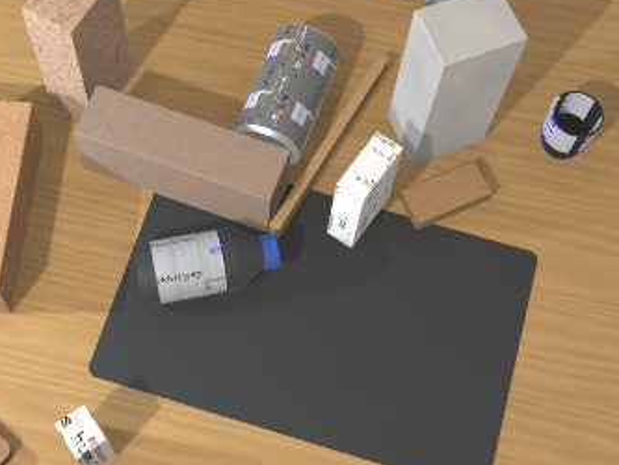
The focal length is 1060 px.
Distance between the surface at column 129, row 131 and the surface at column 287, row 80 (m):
0.15 m
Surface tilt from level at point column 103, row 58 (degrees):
90 deg
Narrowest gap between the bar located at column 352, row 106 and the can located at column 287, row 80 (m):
0.01 m
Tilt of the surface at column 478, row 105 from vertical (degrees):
0 deg
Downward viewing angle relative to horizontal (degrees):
66 deg
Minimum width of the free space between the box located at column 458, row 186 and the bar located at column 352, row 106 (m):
0.08 m
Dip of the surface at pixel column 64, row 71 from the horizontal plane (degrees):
90 deg
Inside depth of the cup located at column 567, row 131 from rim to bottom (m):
0.05 m
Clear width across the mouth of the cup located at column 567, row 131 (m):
0.04 m
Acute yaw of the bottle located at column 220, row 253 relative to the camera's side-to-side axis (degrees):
13 deg
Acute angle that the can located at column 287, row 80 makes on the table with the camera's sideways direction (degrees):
70 deg
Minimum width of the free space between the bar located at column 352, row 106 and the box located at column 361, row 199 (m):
0.04 m
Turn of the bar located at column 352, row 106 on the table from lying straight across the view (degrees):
60 deg
